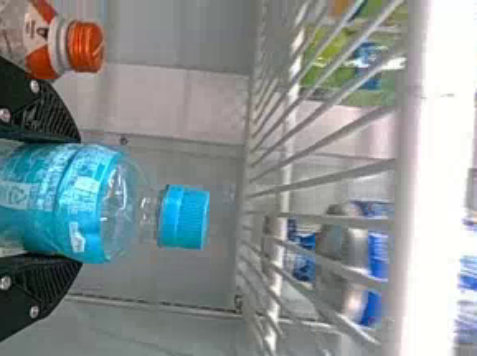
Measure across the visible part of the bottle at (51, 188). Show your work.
Real size ≈ 5.3 cm
Edges: (46, 252), (56, 144)
Size in the image = √((56 − 46)² + (252 − 144)²) = 108 px
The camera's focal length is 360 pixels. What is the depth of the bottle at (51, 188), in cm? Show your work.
Distance = focal length × real size ÷ size in the image = 360 × 5.3 ÷ 108 = 17.7 cm
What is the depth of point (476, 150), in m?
0.410
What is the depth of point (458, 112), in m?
0.079
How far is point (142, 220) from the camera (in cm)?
18.2
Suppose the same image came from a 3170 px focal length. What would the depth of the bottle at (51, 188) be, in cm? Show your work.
Distance = focal length × real size ÷ size in the image = 3170 × 5.3 ÷ 108 = 155.6 cm
